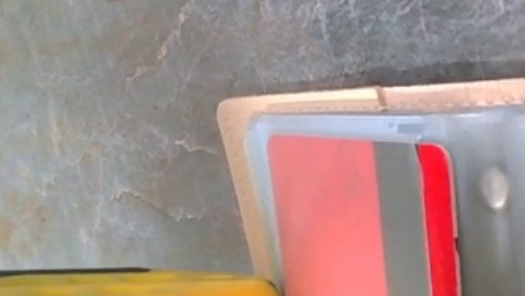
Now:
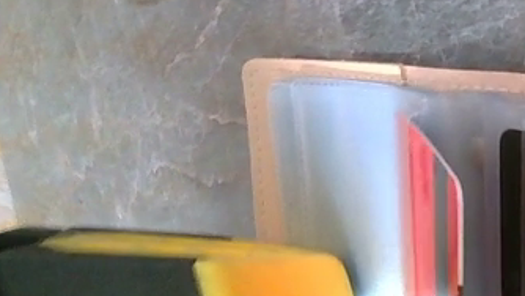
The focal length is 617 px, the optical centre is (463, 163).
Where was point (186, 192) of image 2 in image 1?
[152, 224]
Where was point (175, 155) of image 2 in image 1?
[139, 181]
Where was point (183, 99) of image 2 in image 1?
[145, 119]
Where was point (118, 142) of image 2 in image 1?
[79, 160]
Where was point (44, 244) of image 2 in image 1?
out of view
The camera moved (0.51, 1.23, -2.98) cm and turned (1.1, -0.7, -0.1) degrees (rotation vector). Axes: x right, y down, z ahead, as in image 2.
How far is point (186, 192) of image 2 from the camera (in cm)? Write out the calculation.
Same point in image 1: (152, 224)
Lens distortion: small
Without the rotation = (152, 224) rotated by (-1.1, 0.7, 0.1) degrees = (161, 235)
Disparity in y = 235 − 192 = 43 px
Pixels from centre = 235 − 163 = 72 px
Depth = (focal length × move down − pixels from centre × move ahead) ÷ disparity = (617 × 1.23 − 72 × (-2.98)) ÷ 43 = (758.91 − (-214.56)) ÷ 43 = 973.47 ÷ 43 = 22.6 cm
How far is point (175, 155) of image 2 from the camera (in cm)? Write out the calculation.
Same point in image 1: (139, 181)
Lens distortion: small
Without the rotation = (139, 181) rotated by (-1.1, 0.7, 0.1) degrees = (148, 192)
Disparity in y = 192 − 155 = 37 px
Pixels from centre = 192 − 163 = 29 px
Depth = (focal length × move down − pixels from centre × move ahead) ÷ disparity = (617 × 1.23 − 29 × (-2.98)) ÷ 37 = (758.91 − (-86.42)) ÷ 37 = 845.33 ÷ 37 = 22.8 cm
